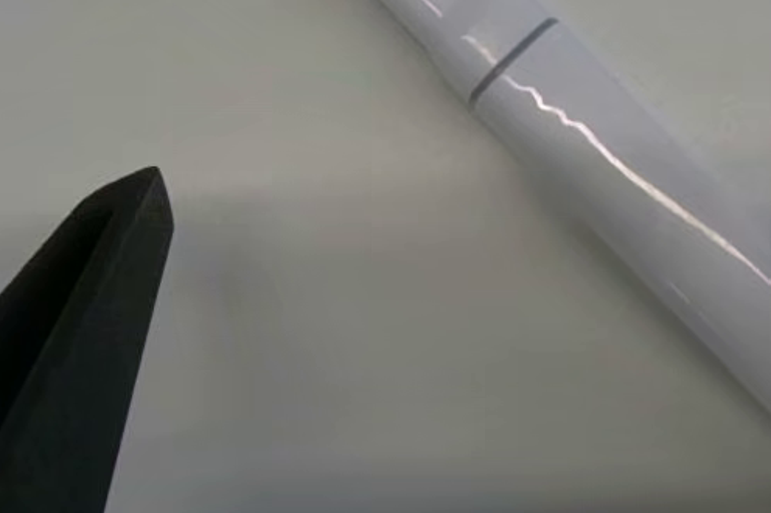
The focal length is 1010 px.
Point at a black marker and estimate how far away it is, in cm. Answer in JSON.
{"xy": [656, 219], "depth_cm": 13.5}
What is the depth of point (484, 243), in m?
0.15
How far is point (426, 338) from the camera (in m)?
0.15
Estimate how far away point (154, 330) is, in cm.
14.9
